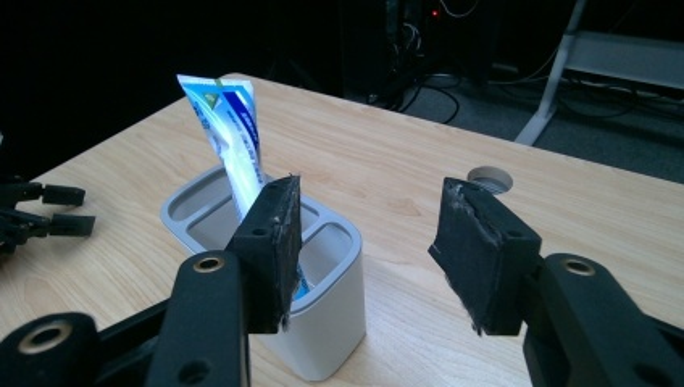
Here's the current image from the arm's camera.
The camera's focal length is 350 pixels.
- Compare point <654, 166> with point <329, 266>: which one is closer to the camera?
[1] point <329, 266>
[2] point <654, 166>
- [1] point <329, 266>
- What's the range from the camera to point <400, 110>?
[1] 6 feet
[2] 11 feet
- [1] 6 feet
- What's the camera depth reading for point <475, 28>?
[1] 5 feet
[2] 3 feet
- [1] 5 feet
- I want to know how far point <654, 166> is from point <329, 266>.
[1] 3 feet
[2] 8 feet
[3] 12 feet
[4] 5 feet
- [4] 5 feet
